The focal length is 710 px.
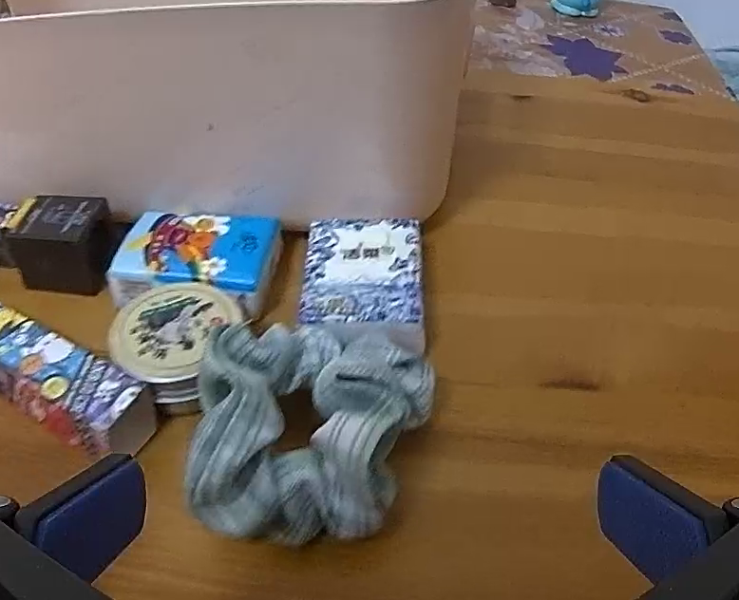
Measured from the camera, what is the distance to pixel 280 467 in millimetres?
204

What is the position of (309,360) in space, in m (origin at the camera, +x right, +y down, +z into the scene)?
(-0.020, 0.020, 0.238)

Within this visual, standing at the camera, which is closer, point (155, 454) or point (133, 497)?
point (133, 497)

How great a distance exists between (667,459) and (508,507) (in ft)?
0.206

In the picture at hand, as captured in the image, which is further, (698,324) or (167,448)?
(698,324)

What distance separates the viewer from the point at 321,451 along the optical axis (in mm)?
200

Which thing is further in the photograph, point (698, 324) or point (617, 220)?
point (617, 220)

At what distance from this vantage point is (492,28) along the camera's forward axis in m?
0.523

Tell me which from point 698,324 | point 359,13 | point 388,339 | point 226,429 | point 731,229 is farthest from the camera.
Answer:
point 731,229

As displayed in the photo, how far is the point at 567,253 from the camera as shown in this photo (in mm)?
317

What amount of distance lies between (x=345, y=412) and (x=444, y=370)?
74mm

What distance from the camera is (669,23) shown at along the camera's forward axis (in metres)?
0.557

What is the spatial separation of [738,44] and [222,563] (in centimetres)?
66.6

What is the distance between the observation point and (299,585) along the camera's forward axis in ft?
0.668

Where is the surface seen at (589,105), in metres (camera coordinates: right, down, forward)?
(0.141, -0.125, 0.429)

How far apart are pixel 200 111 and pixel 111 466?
0.617 ft

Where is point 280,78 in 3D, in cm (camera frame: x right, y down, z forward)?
(-3.4, -8.4, 25.9)

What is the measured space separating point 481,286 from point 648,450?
10.2 cm

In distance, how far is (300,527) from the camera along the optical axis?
20.6 cm

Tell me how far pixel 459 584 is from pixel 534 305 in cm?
13.0

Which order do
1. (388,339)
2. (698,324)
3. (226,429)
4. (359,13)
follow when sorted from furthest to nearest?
(698,324), (388,339), (359,13), (226,429)

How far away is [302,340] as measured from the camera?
0.797ft

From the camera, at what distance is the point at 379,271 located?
277mm
